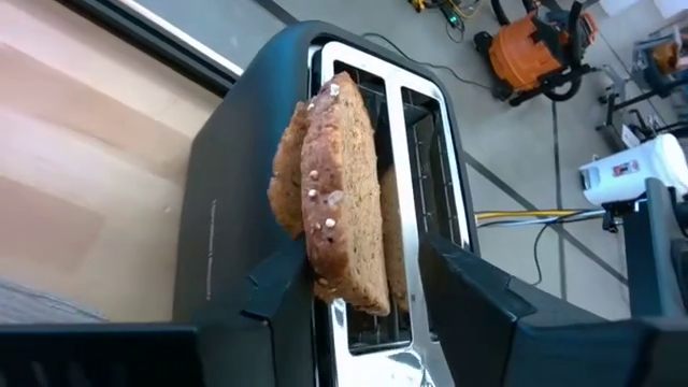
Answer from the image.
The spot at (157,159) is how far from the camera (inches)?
It's 11.2 in away.
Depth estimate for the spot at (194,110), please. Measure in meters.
Depth: 0.315 m.
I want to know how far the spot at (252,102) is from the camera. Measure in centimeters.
About 17.8 cm from the camera.
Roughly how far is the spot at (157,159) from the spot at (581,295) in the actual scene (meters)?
It's about 2.999 m.
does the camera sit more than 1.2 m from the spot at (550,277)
Yes.
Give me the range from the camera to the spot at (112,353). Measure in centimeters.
It's about 3.3 cm away.
